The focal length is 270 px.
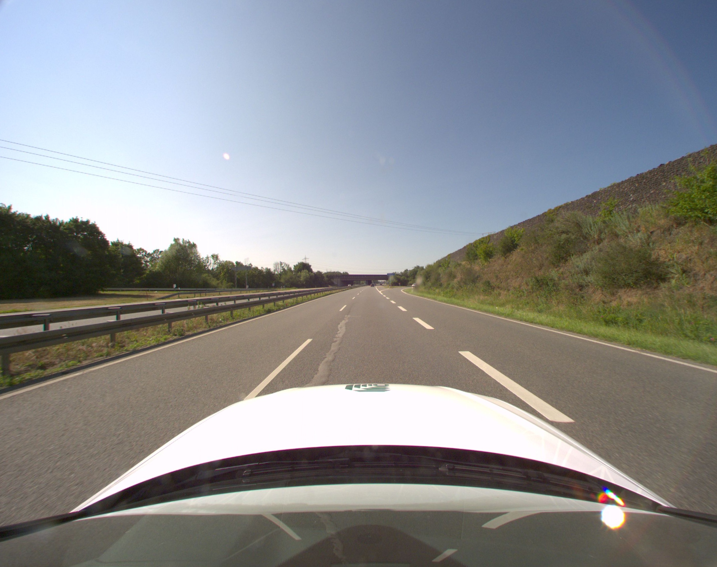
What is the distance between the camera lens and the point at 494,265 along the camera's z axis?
2646cm

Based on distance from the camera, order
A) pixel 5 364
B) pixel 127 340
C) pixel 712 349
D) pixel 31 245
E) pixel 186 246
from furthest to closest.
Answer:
1. pixel 186 246
2. pixel 31 245
3. pixel 127 340
4. pixel 712 349
5. pixel 5 364

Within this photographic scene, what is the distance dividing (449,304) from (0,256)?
45.5 metres

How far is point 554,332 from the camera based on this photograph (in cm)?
860

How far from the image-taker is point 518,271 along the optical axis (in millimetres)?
20325

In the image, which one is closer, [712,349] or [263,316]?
[712,349]

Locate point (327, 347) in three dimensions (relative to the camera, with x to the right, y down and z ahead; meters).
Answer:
(-0.88, 1.56, 6.50)

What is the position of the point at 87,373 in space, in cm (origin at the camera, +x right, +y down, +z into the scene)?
(-489, 160, 475)

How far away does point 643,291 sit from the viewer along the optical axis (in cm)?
1022

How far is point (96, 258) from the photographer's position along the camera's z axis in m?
36.9

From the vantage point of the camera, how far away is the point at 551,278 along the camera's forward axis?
15.0 m

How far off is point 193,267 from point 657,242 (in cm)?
7908

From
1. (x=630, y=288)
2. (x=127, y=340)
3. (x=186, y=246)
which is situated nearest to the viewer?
(x=127, y=340)

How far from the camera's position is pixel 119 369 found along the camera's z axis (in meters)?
4.98

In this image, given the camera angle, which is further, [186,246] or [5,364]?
[186,246]

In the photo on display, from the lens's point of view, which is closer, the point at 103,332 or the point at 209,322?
the point at 103,332

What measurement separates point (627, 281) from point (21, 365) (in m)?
18.3

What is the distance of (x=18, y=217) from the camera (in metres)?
31.2

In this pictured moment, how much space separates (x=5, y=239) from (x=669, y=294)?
52328 millimetres

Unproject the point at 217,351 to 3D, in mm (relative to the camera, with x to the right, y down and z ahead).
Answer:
(-3373, 1578, 6199)

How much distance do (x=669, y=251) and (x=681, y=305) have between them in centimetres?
295

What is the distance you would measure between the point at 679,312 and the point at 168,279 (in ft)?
256

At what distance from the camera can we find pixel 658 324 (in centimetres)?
843
